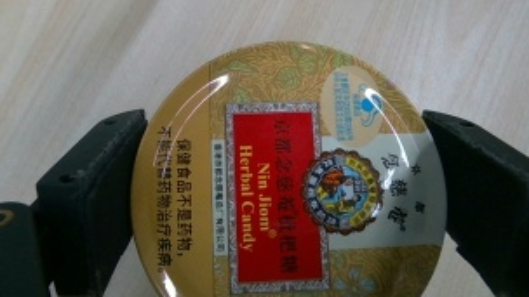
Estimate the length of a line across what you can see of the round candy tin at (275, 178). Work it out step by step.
Real size ~ 6.1 cm
Endpoints: (134, 178), (442, 180)
Size in the image = sqrt((442 - 134)**2 + (180 - 178)**2) = 308 px
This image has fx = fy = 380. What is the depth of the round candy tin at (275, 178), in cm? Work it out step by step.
Distance from the camera = focal length * real size / size in the image = 380 * 6.1 / 308 = 7.5 cm
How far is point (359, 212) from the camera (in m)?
0.07
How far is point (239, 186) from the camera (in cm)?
7.3
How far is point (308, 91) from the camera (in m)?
0.08
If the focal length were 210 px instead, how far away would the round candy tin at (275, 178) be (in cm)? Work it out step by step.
Distance from the camera = focal length * real size / size in the image = 210 * 6.1 / 308 = 4.2 cm
